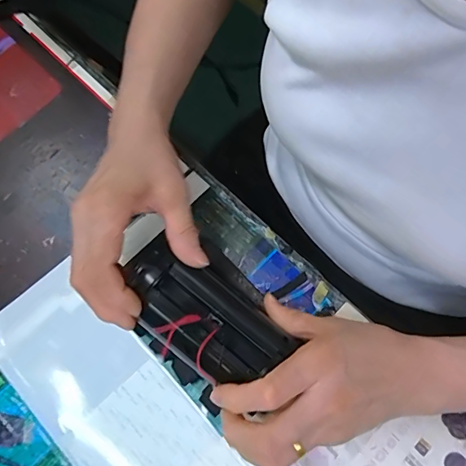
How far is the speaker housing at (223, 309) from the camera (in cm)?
31.2
